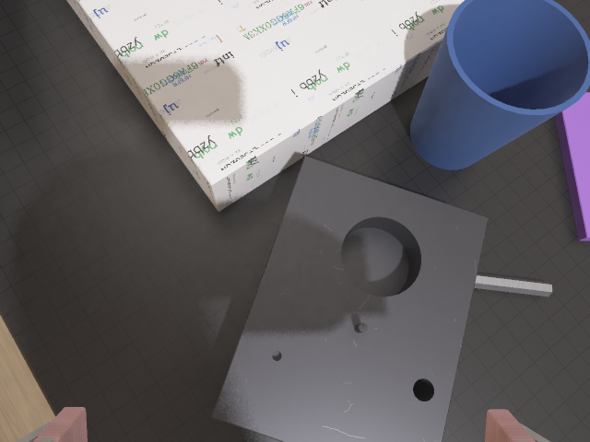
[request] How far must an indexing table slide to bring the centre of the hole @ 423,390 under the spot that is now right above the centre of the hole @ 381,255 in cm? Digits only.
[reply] 6.7
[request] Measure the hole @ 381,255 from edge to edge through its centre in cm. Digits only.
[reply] 4.2
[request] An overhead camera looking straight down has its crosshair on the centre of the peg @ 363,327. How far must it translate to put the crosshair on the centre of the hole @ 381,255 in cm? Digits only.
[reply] 3.9
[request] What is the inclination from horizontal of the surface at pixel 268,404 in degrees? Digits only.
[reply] 0
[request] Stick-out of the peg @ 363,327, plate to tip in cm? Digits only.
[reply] 1.0
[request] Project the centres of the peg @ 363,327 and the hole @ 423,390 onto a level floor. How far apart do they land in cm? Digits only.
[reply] 4.1
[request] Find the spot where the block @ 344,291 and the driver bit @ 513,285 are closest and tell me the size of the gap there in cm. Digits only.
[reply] 0.6
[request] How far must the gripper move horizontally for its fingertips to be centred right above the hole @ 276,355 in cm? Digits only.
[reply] 2.0
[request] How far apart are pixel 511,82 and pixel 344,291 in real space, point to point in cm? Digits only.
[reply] 16.4
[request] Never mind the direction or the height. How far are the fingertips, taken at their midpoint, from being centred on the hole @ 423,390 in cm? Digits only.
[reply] 7.0
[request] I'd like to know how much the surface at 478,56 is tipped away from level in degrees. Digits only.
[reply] 83
